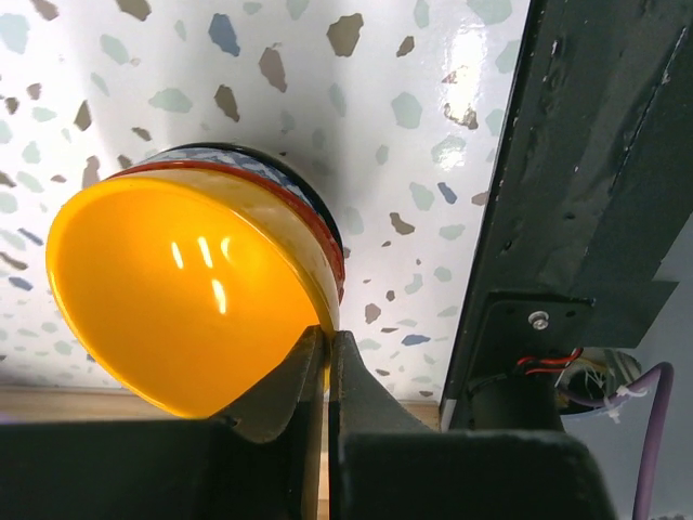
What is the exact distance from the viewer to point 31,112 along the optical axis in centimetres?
22.5

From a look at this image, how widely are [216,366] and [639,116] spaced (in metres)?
0.23

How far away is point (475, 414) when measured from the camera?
0.32 metres

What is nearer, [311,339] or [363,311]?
[311,339]

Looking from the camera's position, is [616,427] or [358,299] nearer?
[358,299]

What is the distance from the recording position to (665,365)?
0.27 m

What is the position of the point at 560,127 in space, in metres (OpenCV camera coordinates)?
(0.104, -0.069, 0.211)

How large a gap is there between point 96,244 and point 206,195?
0.07m

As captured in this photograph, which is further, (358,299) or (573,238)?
(358,299)

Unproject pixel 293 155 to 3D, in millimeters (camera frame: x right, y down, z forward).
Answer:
(-33, -60, 233)

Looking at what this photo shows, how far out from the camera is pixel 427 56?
0.647 feet

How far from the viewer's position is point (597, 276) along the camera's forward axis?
0.27m

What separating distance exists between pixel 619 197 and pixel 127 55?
26.8 centimetres

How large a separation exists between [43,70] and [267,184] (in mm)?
160

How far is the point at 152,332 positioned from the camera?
183mm

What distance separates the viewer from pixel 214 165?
0.14m

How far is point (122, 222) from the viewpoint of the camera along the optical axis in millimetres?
162
